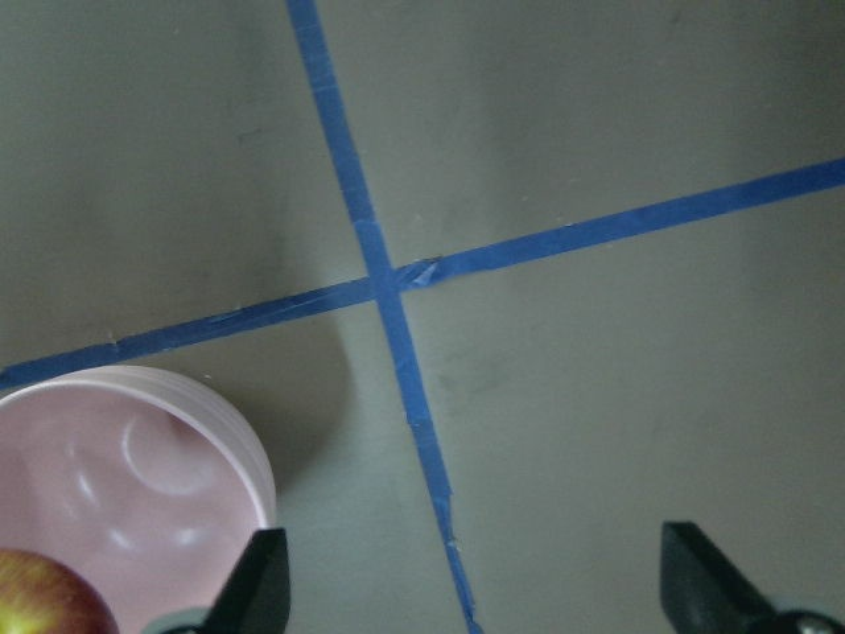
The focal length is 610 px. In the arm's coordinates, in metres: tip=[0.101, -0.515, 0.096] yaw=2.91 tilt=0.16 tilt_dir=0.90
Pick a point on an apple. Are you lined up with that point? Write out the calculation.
Apple: pixel (45, 600)
Going straight down, the gripper lands at: (471, 398)
Error right in the image ≈ -0.124 m
Error up in the image ≈ -0.024 m
Image right, in the arm's axes = (cos(yaw), sin(yaw)) = (cos(2.91), sin(2.91)) = (-0.973, 0.230)
Image up, in the arm's axes = (-sin(yaw), cos(yaw)) = (-0.230, -0.973)
Move = error right × image right + error up × image up = -0.124 × (-0.973, 0.230) + (-0.024) × (-0.230, -0.973) = (0.126, -0.005) m
Goal = tip + move = (0.101, -0.515) + (0.126, -0.005) = (0.227, -0.520) m
Length of the move = √(0.126² + (-0.005)²) = 0.126 m
Lined up (within 0.02 m)? 0.126 ≥ 0.02, so no
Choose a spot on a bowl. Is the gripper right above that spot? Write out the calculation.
Bowl: pixel (136, 478)
Going straight down, the gripper lands at: (471, 398)
Error right in the image ≈ -0.154 m
Error up in the image ≈ -0.040 m
Image right, in the arm's axes = (cos(yaw), sin(yaw)) = (cos(2.91), sin(2.91)) = (-0.973, 0.230)
Image up, in the arm's axes = (-sin(yaw), cos(yaw)) = (-0.230, -0.973)
Move = error right × image right + error up × image up = -0.154 × (-0.973, 0.230) + (-0.040) × (-0.230, -0.973) = (0.159, 0.004) m
Goal = tip + move = (0.101, -0.515) + (0.159, 0.004) = (0.260, -0.511) m
Length of the move = √(0.159² + 0.004²) = 0.159 m
Lined up (within 0.02 m)? 0.159 ≥ 0.02, so no
